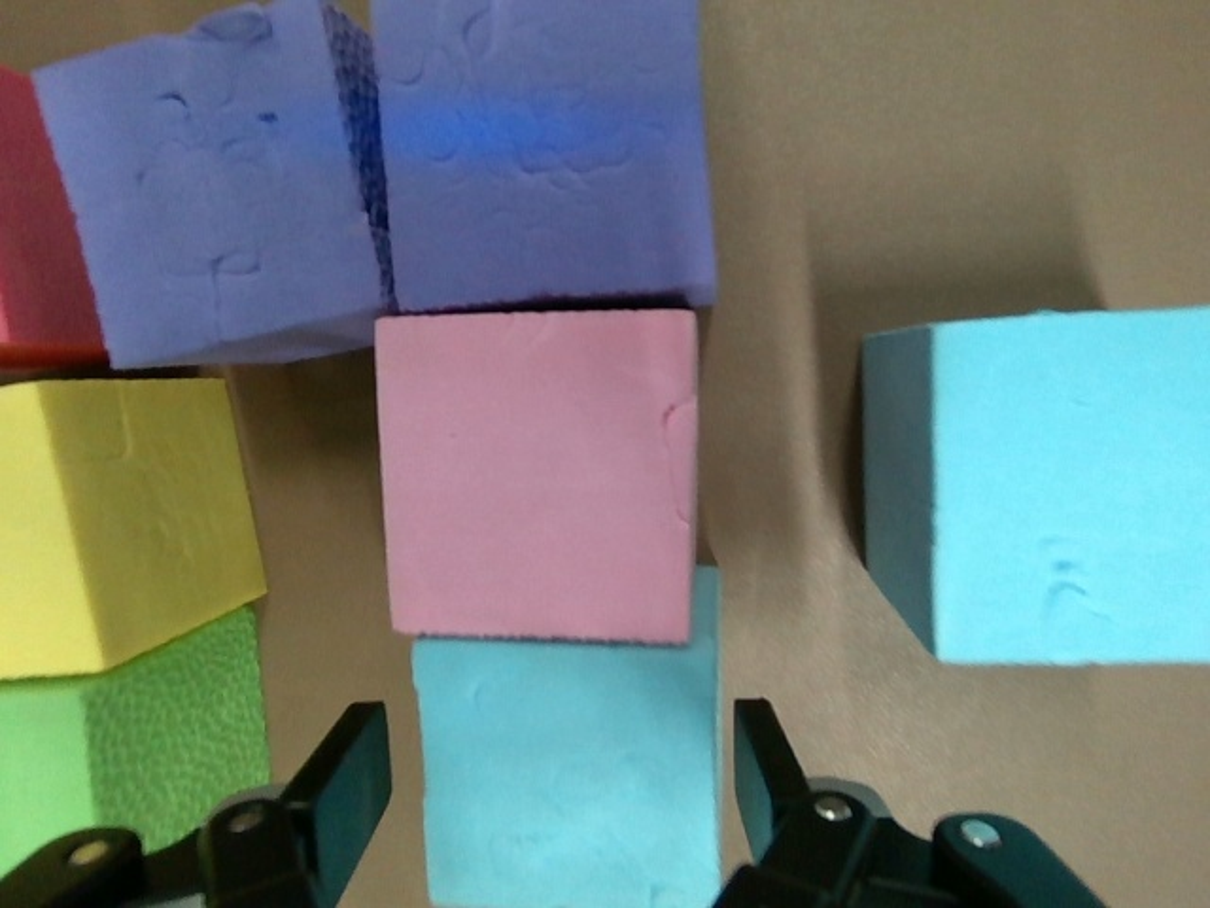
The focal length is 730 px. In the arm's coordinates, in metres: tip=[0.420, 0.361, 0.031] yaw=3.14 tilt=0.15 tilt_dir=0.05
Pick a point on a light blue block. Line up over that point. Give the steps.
Light blue block: at (568, 765)
Spot straight below the gripper: (561, 723)
Error right in the image ≈ 0.006 m
Error up in the image ≈ 0.002 m
Image right, in the arm's axes = (cos(yaw), sin(yaw)) = (cos(3.14), sin(3.14)) = (-1.000, 0.002)
Image up, in the arm's axes = (-sin(yaw), cos(yaw)) = (-0.002, -1.000)
Move = error right · image right + error up · image up = 0.006 · (-1.000, 0.002) + 0.002 · (-0.002, -1.000) = (-0.006, -0.002) m
Target = tip + move = (0.420, 0.361) + (-0.006, -0.002) = (0.414, 0.359) m
Distance to move = √((-0.006)² + (-0.002)²) = 0.006 m
Lined up before moving (within 0.02 m)? 0.006 < 0.02, so yes
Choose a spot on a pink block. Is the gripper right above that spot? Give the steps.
Pink block: at (537, 473)
Spot straight below the gripper: (561, 723)
Error right in the image ≈ 0.001 m
Error up in the image ≈ 0.059 m
Image right, in the arm's axes = (cos(yaw), sin(yaw)) = (cos(3.14), sin(3.14)) = (-1.000, 0.002)
Image up, in the arm's axes = (-sin(yaw), cos(yaw)) = (-0.002, -1.000)
Move = error right · image right + error up · image up = 0.001 · (-1.000, 0.002) + 0.059 · (-0.002, -1.000) = (-0.001, -0.059) m
Target = tip + move = (0.420, 0.361) + (-0.001, -0.059) = (0.419, 0.302) m
Distance to move = √((-0.001)² + (-0.059)²) = 0.059 m
Lined up (within 0.02 m)? 0.059 ≥ 0.02, so no
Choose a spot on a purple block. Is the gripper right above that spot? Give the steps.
Purple block: at (541, 142)
Spot straight below the gripper: (561, 723)
Error right in the image ≈ 0.003 m
Error up in the image ≈ 0.119 m
Image right, in the arm's axes = (cos(yaw), sin(yaw)) = (cos(3.14), sin(3.14)) = (-1.000, 0.002)
Image up, in the arm's axes = (-sin(yaw), cos(yaw)) = (-0.002, -1.000)
Move = error right · image right + error up · image up = 0.003 · (-1.000, 0.002) + 0.119 · (-0.002, -1.000) = (-0.003, -0.119) m
Target = tip + move = (0.420, 0.361) + (-0.003, -0.119) = (0.417, 0.242) m
Distance to move = √((-0.003)² + (-0.119)²) = 0.119 m
Lined up (within 0.02 m)? 0.119 ≥ 0.02, so no
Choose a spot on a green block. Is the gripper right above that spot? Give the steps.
Green block: at (125, 765)
Spot straight below the gripper: (561, 723)
Error right in the image ≈ -0.103 m
Error up in the image ≈ -0.012 m
Image right, in the arm's axes = (cos(yaw), sin(yaw)) = (cos(3.14), sin(3.14)) = (-1.000, 0.002)
Image up, in the arm's axes = (-sin(yaw), cos(yaw)) = (-0.002, -1.000)
Move = error right · image right + error up · image up = -0.103 · (-1.000, 0.002) + (-0.012) · (-0.002, -1.000) = (0.103, 0.012) m
Target = tip + move = (0.420, 0.361) + (0.103, 0.012) = (0.523, 0.373) m
Distance to move = √(0.103² + 0.012²) = 0.104 m
Lined up (within 0.02 m)? 0.104 ≥ 0.02, so no
